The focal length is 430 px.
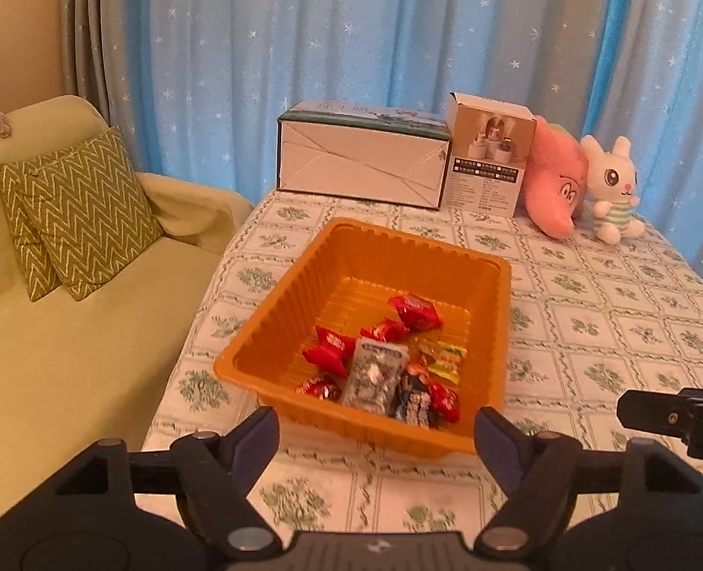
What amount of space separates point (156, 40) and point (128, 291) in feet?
2.419

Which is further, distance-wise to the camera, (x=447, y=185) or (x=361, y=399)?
(x=447, y=185)

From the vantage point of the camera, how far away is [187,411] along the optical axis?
0.341m

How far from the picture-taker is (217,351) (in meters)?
0.403

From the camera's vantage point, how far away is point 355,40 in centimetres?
88.5

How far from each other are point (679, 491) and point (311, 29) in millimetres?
1072

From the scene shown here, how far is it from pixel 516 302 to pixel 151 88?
1.221m

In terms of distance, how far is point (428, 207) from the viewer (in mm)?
693

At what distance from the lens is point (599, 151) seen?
0.629 m

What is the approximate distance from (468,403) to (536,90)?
745 millimetres

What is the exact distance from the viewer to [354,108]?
73.2 cm

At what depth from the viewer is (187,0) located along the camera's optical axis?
3.163 ft

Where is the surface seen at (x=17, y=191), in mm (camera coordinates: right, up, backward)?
(-850, 249, -840)

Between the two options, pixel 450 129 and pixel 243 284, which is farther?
pixel 450 129

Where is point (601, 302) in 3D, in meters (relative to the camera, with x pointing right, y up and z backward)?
(0.339, -0.020, -0.520)

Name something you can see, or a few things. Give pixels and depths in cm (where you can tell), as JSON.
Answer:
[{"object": "long white box", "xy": [361, 165], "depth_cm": 66.9}, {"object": "yellow-green sweet", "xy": [444, 358], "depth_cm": 40.4}, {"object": "pink plush", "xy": [557, 186], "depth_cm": 66.4}, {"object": "clear packet", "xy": [375, 375]}, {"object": "small product box", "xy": [485, 153], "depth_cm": 65.4}, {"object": "floral tablecloth", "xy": [621, 313], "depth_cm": 50.5}]

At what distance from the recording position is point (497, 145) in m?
0.643
